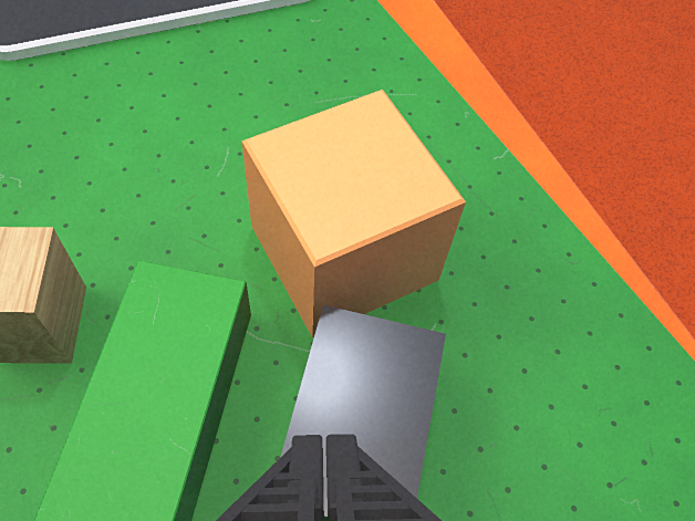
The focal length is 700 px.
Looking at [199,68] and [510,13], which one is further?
[510,13]

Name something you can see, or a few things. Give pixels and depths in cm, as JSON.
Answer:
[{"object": "block", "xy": [151, 404], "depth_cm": 20.2}]

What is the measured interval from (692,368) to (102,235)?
0.22 m

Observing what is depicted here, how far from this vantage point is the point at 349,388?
20.4cm

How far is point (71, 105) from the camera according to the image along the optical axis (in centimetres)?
29.2

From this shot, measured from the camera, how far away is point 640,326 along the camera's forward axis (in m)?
0.25

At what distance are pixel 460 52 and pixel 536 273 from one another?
0.12m

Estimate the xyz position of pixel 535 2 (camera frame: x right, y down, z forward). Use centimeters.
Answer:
(45.2, -62.3, 171.4)

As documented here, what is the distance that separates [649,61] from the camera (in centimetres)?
163.0

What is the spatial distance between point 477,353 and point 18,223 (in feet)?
0.58

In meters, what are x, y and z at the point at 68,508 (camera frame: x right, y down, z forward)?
(-0.075, 0.067, 0.187)

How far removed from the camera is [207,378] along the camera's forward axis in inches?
8.17

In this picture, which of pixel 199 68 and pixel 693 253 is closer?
pixel 199 68

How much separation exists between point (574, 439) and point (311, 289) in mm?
100

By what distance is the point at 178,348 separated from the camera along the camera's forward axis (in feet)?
0.69

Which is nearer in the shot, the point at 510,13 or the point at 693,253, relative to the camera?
the point at 693,253

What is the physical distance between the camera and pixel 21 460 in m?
0.22

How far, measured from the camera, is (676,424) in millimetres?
236
